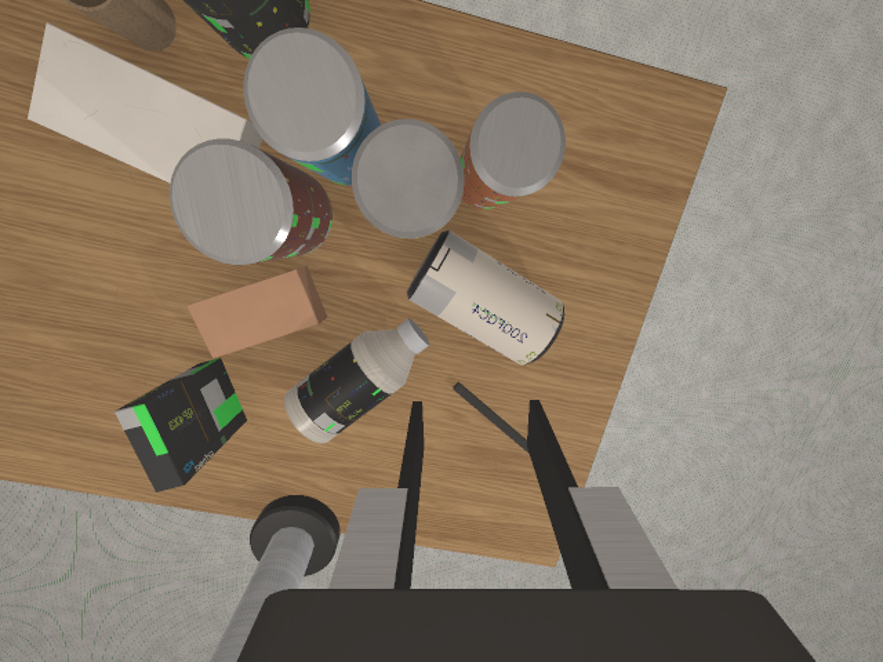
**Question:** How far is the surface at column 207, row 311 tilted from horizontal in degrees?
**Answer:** 0

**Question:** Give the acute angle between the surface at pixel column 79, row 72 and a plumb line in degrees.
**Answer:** 90

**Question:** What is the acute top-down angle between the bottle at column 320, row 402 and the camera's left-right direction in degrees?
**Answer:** 38

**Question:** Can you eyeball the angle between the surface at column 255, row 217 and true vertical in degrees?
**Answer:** 90

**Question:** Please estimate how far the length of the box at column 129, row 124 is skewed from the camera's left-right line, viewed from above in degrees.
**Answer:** 25

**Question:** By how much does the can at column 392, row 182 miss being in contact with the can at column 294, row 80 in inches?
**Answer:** 0.2

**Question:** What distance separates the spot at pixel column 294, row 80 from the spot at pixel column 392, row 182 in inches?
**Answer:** 2.9

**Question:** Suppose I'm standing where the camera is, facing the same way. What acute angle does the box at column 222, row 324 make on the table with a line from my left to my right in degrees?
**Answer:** 18

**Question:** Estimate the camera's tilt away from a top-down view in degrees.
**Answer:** 14

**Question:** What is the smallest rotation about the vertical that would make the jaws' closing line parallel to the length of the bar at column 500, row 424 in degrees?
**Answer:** 44

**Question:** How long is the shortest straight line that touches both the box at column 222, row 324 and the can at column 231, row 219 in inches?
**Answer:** 0.4

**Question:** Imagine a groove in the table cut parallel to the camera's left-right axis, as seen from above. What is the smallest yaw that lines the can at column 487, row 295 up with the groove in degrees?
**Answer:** 31

